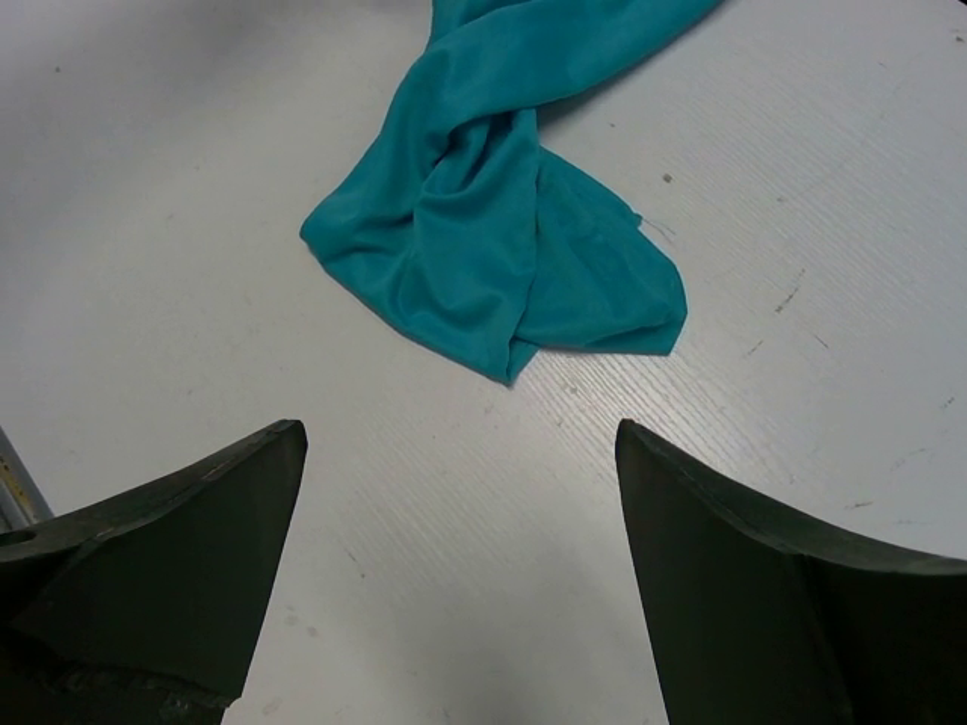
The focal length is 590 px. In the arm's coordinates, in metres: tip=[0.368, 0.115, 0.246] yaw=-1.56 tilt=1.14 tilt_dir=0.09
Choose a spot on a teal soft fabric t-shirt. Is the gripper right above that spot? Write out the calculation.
Teal soft fabric t-shirt: pixel (485, 245)
Going straight down, the gripper lands at: (533, 487)
Error right in the image ≈ -0.027 m
Error up in the image ≈ 0.155 m
Image right, in the arm's axes = (cos(yaw), sin(yaw)) = (cos(-1.56), sin(-1.56)) = (0.011, -1.000)
Image up, in the arm's axes = (-sin(yaw), cos(yaw)) = (1.000, 0.011)
Move = error right * image right + error up * image up = -0.027 * (0.011, -1.000) + 0.155 * (1.000, 0.011) = (0.155, 0.029) m
New position = tip + move = (0.368, 0.115) + (0.155, 0.029) = (0.523, 0.144) m
Length of the move = sqrt(0.155^2 + 0.029^2) = 0.158 m
Lined up (within 0.02 m)? 0.158 >= 0.02, so no
